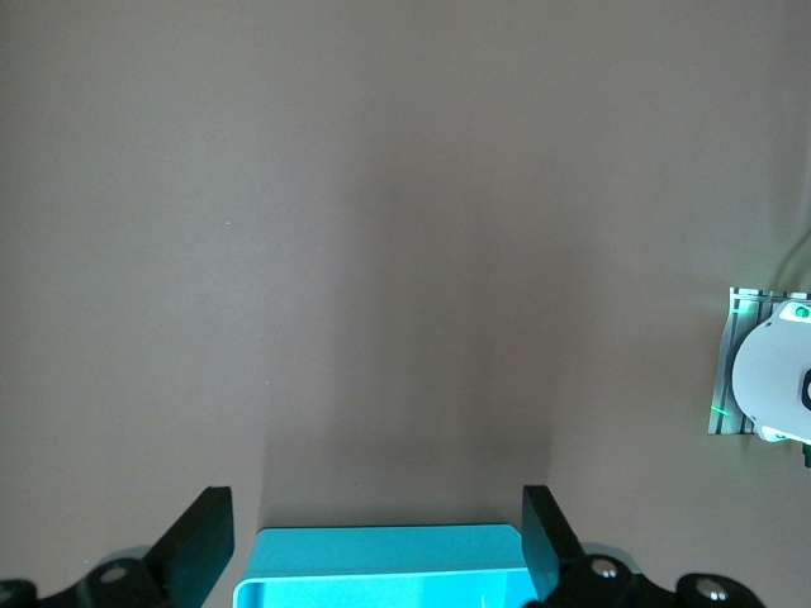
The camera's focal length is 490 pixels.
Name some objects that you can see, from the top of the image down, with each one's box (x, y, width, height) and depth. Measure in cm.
silver metal plate: [708, 288, 103, 146]; 63.2 cm
blue plastic bin: [233, 524, 303, 84]; 49.2 cm

